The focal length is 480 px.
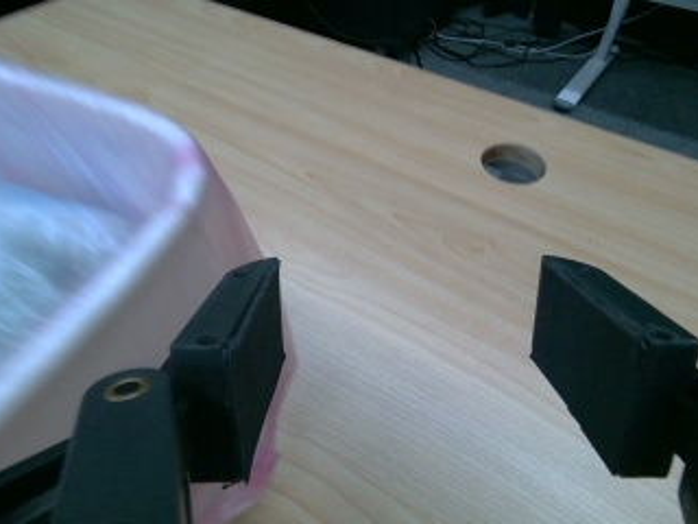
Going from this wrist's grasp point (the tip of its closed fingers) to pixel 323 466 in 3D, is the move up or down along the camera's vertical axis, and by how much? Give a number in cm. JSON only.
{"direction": "down", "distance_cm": 8.9}

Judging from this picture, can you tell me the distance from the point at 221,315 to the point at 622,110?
1830mm

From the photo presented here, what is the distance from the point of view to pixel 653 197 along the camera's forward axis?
0.335m

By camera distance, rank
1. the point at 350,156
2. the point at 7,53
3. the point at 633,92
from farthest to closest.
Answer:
the point at 633,92 > the point at 7,53 > the point at 350,156

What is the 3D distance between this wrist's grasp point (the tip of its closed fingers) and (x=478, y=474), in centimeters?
14.8

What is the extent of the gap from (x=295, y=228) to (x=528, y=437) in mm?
189

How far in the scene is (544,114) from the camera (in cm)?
40.3

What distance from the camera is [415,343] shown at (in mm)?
262

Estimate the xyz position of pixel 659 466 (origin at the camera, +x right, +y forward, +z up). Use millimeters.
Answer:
(49, 72, -32)

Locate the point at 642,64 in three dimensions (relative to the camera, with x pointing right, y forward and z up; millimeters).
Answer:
(1119, 1746, 754)

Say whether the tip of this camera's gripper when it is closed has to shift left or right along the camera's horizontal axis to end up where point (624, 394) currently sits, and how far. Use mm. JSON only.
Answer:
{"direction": "right", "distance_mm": 29}

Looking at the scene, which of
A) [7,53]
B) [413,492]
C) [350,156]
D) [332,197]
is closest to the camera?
[413,492]

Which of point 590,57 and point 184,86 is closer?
point 184,86

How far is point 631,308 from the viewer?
7.6cm

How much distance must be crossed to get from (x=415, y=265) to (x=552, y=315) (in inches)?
8.06

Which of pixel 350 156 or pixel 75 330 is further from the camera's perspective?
pixel 350 156

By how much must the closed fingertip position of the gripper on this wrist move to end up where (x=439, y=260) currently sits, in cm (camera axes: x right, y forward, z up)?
(4.4, 18.8, 0.7)

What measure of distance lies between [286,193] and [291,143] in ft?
0.194

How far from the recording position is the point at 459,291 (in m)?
0.285

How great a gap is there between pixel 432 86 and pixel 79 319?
0.400 meters

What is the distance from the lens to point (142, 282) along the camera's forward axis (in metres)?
0.108

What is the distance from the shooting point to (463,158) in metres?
0.366

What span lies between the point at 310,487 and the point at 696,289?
0.257 metres

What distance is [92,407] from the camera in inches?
2.44

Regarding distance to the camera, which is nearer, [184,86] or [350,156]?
[350,156]

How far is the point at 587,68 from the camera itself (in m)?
1.658

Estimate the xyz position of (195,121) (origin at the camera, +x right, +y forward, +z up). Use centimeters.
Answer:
(-12.8, 40.1, 11.8)
